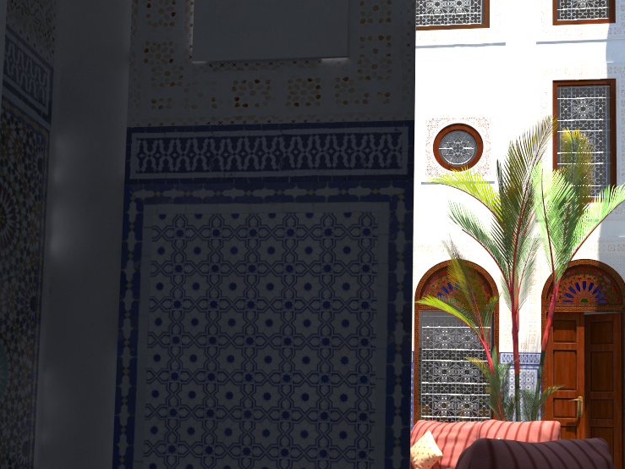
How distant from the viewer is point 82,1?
1.35 meters

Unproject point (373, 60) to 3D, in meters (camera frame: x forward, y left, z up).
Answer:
(1.24, -0.10, 0.27)

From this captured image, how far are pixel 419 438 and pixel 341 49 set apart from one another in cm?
383

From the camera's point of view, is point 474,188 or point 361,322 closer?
point 361,322

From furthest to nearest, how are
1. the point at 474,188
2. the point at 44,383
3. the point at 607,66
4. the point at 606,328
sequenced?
the point at 607,66
the point at 606,328
the point at 474,188
the point at 44,383

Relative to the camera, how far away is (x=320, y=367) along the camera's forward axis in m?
1.14

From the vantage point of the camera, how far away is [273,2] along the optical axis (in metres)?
1.28

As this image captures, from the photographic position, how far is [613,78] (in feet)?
19.5

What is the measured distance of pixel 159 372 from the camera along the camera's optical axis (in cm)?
117

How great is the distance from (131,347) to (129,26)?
1.79ft

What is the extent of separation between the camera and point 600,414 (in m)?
5.47

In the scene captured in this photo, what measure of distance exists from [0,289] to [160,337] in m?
0.25

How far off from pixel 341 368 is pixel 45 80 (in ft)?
2.24

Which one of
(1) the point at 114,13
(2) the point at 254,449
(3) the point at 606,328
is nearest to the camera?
(2) the point at 254,449

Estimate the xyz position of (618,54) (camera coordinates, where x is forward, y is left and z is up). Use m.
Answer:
(5.99, -2.37, 1.37)

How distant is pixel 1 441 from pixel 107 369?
0.65 ft

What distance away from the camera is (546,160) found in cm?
587

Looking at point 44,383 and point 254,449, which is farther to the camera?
point 44,383

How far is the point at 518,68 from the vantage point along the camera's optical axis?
19.9 feet

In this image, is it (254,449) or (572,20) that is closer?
(254,449)

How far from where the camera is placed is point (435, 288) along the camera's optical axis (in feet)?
19.0

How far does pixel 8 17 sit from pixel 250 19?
0.37 metres

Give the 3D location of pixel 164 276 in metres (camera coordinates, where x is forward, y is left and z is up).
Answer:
(1.21, 0.24, -0.07)
